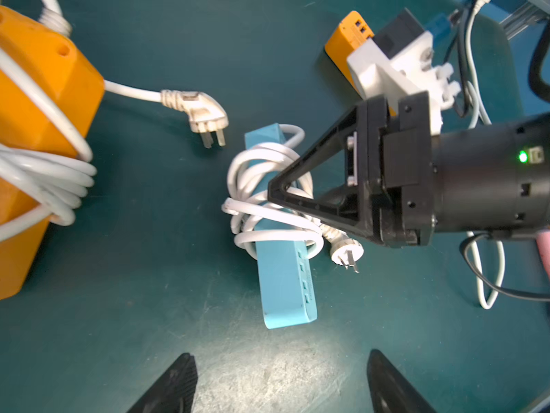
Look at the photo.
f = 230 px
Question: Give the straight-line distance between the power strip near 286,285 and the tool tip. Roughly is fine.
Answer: ~0.06 m

